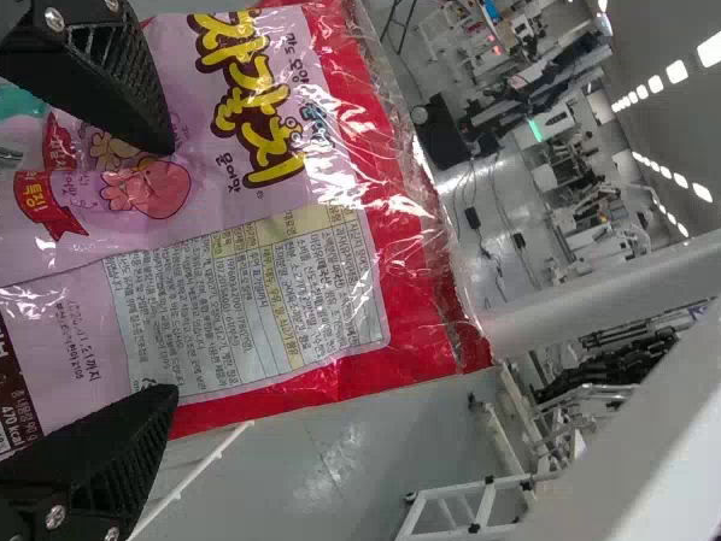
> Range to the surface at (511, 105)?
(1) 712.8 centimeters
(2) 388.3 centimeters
2
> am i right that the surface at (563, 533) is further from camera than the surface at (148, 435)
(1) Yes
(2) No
2
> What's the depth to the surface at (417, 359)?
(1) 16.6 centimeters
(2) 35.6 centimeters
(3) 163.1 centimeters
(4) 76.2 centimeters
1
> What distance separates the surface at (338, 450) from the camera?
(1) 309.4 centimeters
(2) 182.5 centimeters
2
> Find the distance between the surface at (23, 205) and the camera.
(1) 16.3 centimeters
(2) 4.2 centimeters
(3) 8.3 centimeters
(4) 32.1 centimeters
1
